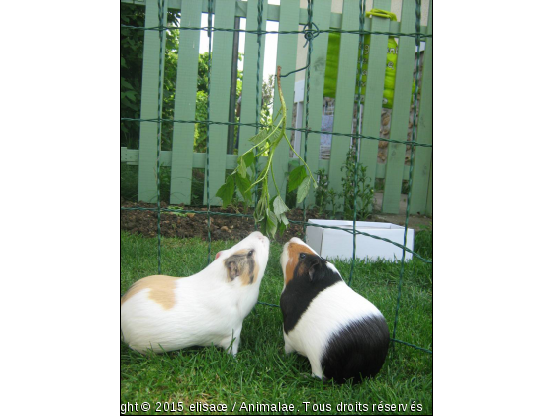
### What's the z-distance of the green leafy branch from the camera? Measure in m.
1.06 m

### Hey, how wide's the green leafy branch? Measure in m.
0.15 m

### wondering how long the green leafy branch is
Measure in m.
0.30 m

